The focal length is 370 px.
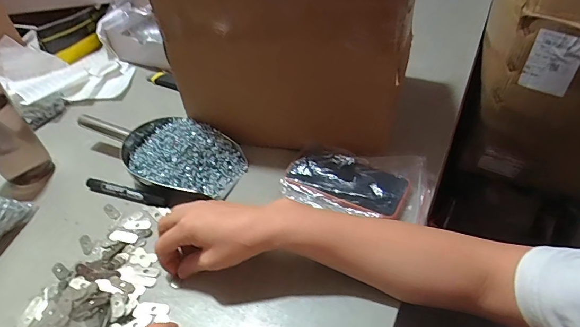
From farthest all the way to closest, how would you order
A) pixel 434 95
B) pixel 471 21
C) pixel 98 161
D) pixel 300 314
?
pixel 471 21 > pixel 434 95 > pixel 98 161 > pixel 300 314

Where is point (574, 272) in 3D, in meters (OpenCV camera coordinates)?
(0.227, 0.087, 0.294)

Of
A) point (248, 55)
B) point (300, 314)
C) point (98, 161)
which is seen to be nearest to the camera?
point (300, 314)

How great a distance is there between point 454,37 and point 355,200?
975 mm

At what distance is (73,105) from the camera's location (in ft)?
2.272

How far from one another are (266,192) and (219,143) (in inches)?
4.27

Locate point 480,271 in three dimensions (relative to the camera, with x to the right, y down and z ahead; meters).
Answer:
(0.183, 0.103, 0.353)

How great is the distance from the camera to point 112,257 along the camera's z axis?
0.439 metres

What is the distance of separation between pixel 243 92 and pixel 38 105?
0.384 m

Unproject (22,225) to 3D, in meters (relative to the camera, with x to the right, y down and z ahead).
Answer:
(-0.354, 0.082, 0.486)

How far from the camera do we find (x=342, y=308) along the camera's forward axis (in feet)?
1.253

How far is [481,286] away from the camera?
352 mm

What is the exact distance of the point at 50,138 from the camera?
0.625 m

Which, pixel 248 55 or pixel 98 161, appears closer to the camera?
pixel 248 55

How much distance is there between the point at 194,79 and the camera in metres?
0.537

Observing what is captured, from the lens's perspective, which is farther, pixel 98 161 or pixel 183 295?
pixel 98 161

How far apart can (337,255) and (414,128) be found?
402 mm

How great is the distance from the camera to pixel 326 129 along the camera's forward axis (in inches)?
24.00

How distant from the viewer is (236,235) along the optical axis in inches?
14.29

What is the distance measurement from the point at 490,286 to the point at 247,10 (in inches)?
15.43

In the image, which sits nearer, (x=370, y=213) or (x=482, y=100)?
(x=370, y=213)

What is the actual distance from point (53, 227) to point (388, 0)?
0.499 metres

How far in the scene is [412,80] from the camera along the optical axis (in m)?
0.676
